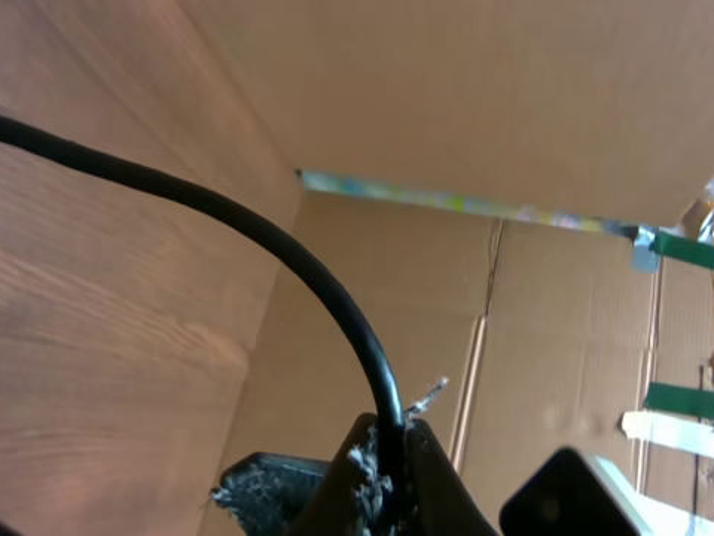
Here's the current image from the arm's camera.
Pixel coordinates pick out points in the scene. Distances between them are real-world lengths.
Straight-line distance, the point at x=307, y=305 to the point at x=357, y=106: 423 mm.
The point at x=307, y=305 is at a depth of 1006 mm.
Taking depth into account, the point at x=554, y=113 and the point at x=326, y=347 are 592 mm apart.
